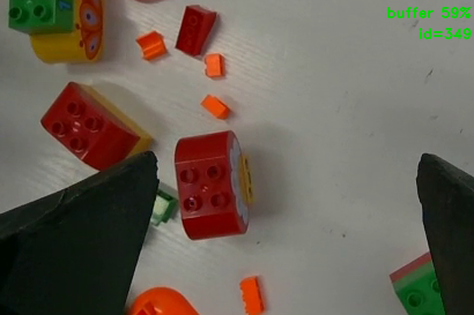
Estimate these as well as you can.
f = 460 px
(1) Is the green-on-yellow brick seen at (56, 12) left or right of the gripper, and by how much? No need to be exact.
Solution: 6 inches left.
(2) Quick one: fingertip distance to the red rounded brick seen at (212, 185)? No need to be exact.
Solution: Roughly 5 inches.
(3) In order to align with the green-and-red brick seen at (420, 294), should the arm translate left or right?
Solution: Right.
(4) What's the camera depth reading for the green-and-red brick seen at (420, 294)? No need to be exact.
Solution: Roughly 10 inches.
